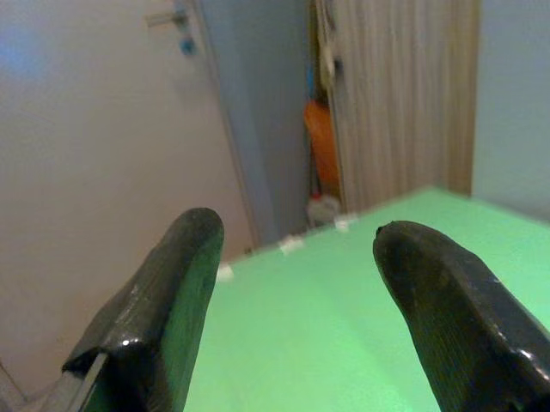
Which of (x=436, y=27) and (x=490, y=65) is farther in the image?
(x=436, y=27)

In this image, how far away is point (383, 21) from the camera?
75.9cm

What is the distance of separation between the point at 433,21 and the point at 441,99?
0.155 m

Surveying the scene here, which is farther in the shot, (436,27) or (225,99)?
(225,99)

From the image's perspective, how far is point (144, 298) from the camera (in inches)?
2.43

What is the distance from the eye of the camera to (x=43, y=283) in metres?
0.871

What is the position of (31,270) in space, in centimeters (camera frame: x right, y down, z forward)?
(-59.9, 15.1, 85.1)

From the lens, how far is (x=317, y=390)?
0.332 metres

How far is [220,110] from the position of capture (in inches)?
39.91

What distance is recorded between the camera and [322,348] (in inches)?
14.84

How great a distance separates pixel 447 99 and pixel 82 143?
33.18 inches

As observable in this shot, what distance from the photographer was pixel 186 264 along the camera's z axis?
7.2 cm

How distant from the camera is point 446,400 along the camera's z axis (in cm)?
7.1

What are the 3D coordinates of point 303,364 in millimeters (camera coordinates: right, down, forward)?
(29, 162, 363)

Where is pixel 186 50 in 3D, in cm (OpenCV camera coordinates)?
(-23.7, -42.5, 92.4)

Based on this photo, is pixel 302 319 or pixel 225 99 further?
pixel 225 99

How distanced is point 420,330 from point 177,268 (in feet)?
0.186

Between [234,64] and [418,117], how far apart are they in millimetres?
537

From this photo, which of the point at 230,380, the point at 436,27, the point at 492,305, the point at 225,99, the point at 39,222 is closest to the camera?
the point at 492,305

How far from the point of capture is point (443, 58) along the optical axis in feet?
2.261

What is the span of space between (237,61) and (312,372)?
0.898 m

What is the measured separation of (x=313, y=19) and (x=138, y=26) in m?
0.461

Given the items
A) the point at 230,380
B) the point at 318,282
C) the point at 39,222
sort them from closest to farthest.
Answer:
the point at 230,380 < the point at 318,282 < the point at 39,222
